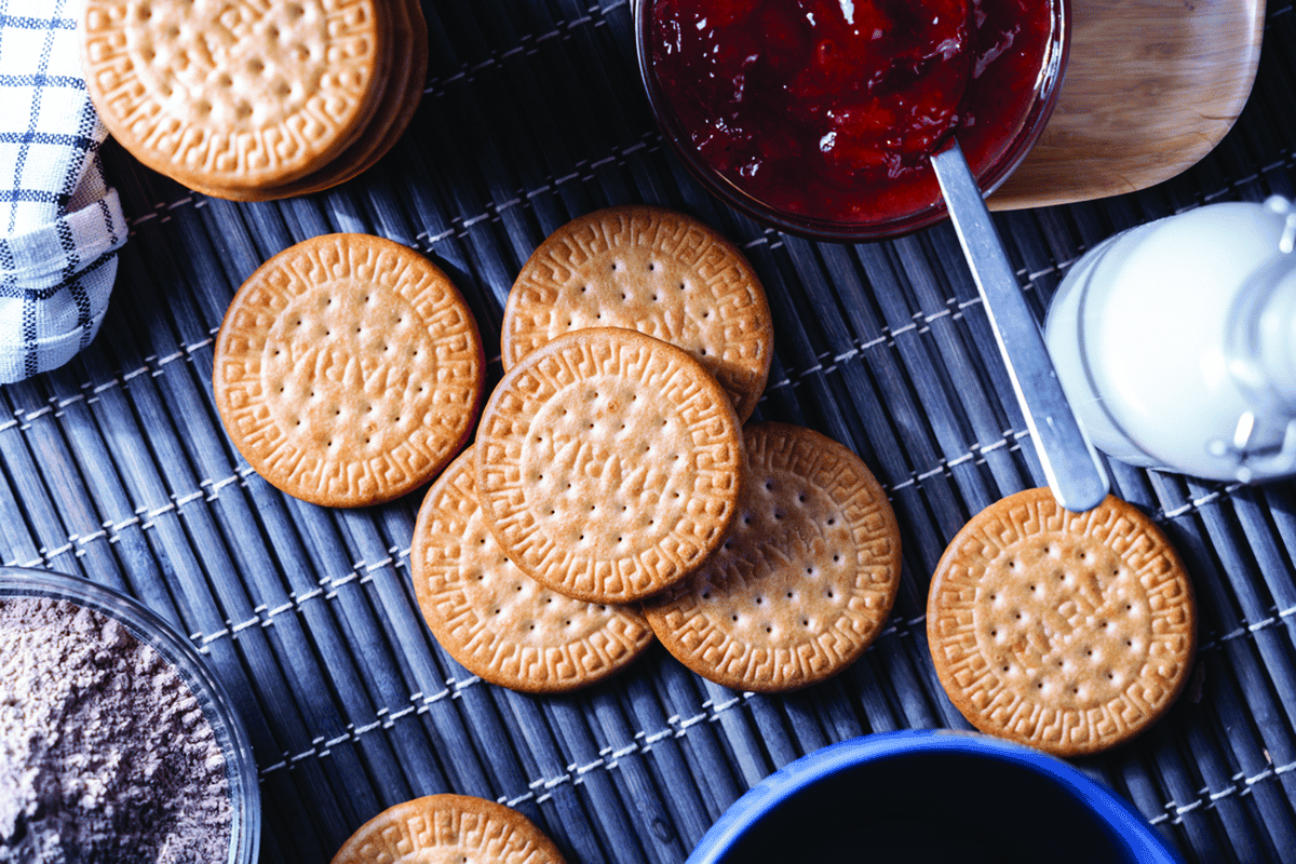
The golden brown cookie at 609,466 has a width of 0.07 m.
